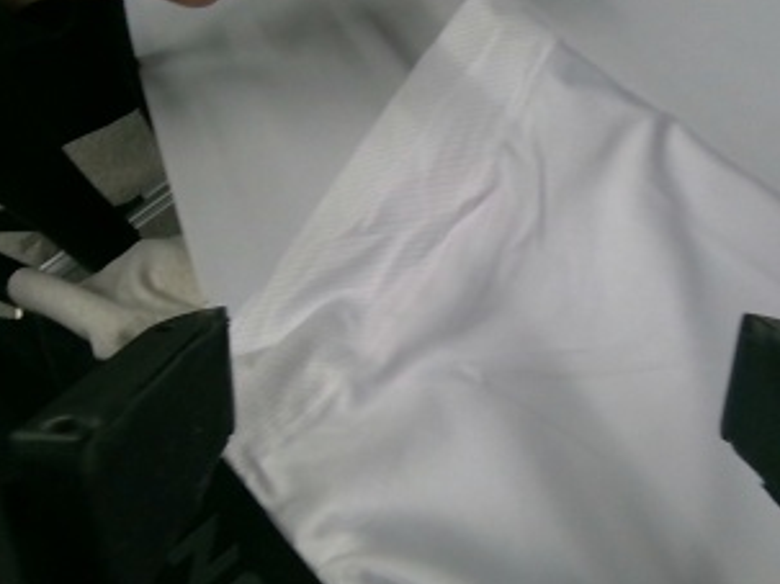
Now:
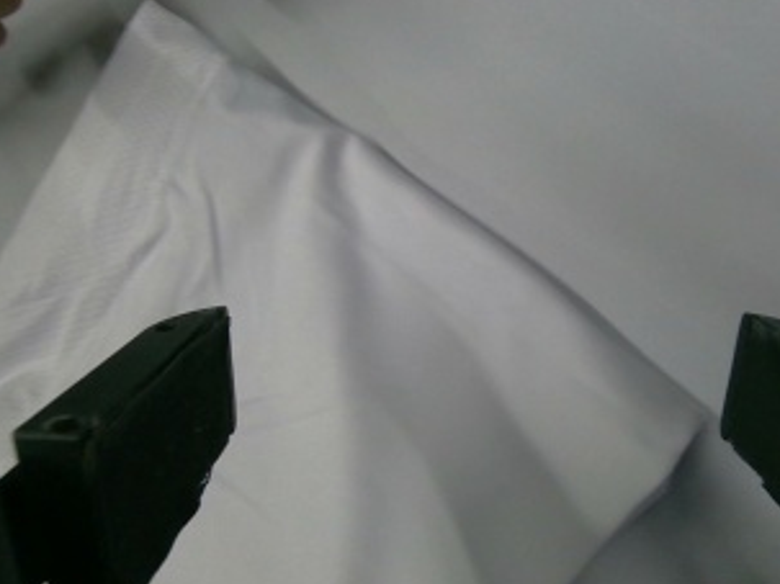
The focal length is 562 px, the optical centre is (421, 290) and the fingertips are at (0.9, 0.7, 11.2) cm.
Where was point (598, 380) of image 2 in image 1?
out of view
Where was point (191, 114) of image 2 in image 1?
[529, 84]
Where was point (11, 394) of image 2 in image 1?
[336, 315]
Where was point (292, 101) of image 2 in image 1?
[616, 83]
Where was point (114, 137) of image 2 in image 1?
[450, 97]
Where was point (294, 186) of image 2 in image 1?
[623, 161]
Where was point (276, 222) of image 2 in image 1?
[604, 191]
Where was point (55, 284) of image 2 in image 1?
[385, 223]
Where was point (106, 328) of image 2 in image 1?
[428, 268]
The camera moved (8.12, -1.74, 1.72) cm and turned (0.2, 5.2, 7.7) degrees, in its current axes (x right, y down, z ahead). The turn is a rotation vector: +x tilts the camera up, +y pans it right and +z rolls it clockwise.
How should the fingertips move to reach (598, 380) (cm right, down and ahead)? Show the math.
Match in image 1: out of view, so can't triangulate
Depth ≈ 12.8 cm
Right of the camera = (x − centre x) × depth ÷ focal length = (598 − 421) × 12.8 ÷ 562 = 4.0 cm
Down from the camera = (y − centre y) × depth ÷ focal length = (380 − 290) × 12.8 ÷ 562 = 2.0 cm
Offset = (right, down, depth) − fingertips = (4.0, 2.0, 12.8) − (0.9, 0.7, 11.2) = (3.1, 1.3, 1.6) cm
Between the fingers? no
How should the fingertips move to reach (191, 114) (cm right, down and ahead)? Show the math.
Match in image 1: (529, 84)
Lens distortion: small
Corrected for the turn = (529, 84) rotated by (-0.2, -5.2, -7.7) degrees = (449, 79)
Disparity in x = 449 − 191 = 258 px
Pixels from centre = 449 − 421 = 28 px
Depth = (focal length × move right − pixels from centre × move ahead) ÷ disparity = (562 × 8.12 − 28 × 1.72) ÷ 258 = (4563.44 − 48.16) ÷ 258 = 4515.28 ÷ 258 = 17.5 cm
Right of the camera = (x − centre x) × depth ÷ focal length = (191 − 421) × 17.5 ÷ 562 = -7.2 cm
Down from the camera = (y − centre y) × depth ÷ focal length = (114 − 290) × 17.5 ÷ 562 = -5.5 cm
Offset = (right, down, depth) − fingertips = (-7.2, -5.5, 17.5) − (0.9, 0.7, 11.2) = (-8.1, -6.2, 6.3) cm
Between the fingers? no
